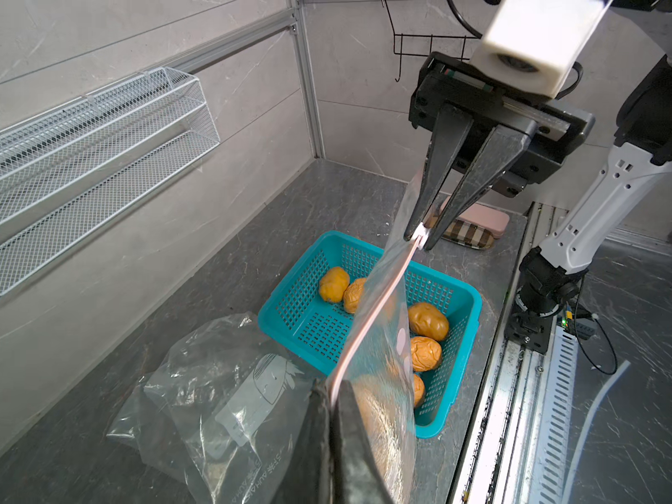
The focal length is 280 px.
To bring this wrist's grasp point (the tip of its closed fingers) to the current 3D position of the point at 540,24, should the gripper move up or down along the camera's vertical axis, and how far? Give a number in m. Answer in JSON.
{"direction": "up", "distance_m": 0.122}

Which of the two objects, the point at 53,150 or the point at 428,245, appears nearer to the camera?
the point at 428,245

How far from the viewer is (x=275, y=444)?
49.8cm

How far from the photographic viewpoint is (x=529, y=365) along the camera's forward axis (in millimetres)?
531

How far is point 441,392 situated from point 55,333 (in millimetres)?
745

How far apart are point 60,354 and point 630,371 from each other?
3.600 feet

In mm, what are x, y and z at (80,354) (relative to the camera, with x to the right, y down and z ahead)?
(-563, 210, 621)

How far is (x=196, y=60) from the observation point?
602 mm

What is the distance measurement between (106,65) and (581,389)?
39.03 inches

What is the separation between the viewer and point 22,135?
42.9 cm

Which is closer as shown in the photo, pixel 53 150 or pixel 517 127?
pixel 517 127

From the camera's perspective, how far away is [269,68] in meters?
0.782

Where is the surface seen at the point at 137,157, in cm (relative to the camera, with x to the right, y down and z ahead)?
(-42.2, -18.9, 58.8)

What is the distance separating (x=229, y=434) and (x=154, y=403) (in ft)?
0.438

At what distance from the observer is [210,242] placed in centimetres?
81.2

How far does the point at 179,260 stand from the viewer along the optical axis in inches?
29.56

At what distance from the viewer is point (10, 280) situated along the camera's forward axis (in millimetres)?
415

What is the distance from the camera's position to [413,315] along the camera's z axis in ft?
1.841

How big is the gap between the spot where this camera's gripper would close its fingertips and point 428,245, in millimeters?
122

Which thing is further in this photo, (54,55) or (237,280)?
(237,280)

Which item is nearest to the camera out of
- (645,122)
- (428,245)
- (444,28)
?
(428,245)

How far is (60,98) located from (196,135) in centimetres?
23.0

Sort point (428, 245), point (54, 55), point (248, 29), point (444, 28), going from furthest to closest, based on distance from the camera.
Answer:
point (248, 29) → point (444, 28) → point (54, 55) → point (428, 245)

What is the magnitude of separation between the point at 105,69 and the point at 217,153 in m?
0.274

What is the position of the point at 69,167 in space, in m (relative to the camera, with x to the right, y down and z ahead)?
(-0.454, -0.135, 0.470)

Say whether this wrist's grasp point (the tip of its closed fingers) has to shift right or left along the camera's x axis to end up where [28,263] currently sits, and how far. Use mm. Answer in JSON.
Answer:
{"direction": "left", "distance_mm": 480}

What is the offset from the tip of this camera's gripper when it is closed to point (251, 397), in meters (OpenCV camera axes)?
(-0.155, 0.206, 0.433)
